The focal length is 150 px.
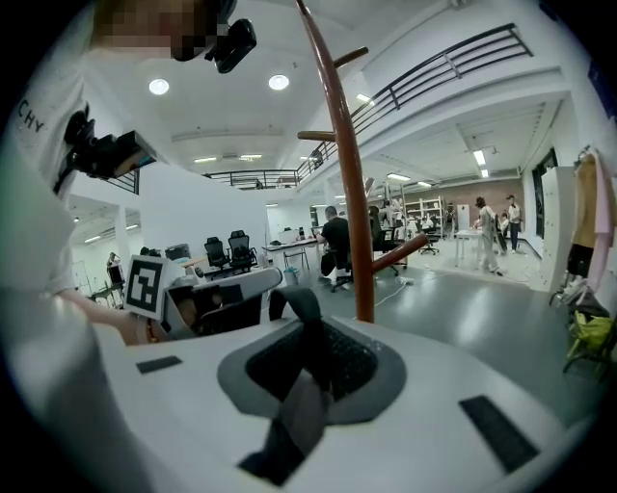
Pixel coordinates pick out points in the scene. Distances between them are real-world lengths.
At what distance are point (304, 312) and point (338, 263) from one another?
1.860 meters

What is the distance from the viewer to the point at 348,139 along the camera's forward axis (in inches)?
7.15

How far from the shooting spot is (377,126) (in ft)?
7.474

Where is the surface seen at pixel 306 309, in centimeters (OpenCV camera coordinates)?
(-0.3, 4.5, 9.6)

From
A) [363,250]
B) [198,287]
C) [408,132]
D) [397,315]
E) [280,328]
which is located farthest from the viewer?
[408,132]

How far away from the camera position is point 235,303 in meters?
0.142

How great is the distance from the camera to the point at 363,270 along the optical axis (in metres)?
0.198

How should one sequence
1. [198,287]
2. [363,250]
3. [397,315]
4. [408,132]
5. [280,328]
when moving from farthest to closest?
[408,132] > [397,315] > [363,250] > [198,287] > [280,328]

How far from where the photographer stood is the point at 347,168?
18.9cm

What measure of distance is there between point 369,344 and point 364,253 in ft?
0.474

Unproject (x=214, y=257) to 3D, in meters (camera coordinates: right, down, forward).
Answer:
(-2.575, 0.346, 3.469)

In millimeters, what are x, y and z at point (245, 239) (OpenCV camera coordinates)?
(-1597, -131, 3365)

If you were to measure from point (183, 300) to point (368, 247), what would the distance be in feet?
0.774

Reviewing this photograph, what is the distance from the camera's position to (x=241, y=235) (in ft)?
10.906

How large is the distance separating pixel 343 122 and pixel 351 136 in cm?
2.6

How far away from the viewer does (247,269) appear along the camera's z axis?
11.118ft

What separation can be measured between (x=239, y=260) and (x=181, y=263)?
55.79 inches

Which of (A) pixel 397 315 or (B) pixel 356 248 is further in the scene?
(A) pixel 397 315

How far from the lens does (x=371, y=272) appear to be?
0.644ft

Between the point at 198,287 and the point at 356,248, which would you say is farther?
the point at 356,248

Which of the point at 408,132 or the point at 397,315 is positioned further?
the point at 408,132

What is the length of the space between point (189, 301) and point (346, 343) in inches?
6.23

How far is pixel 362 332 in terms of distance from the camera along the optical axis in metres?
0.074
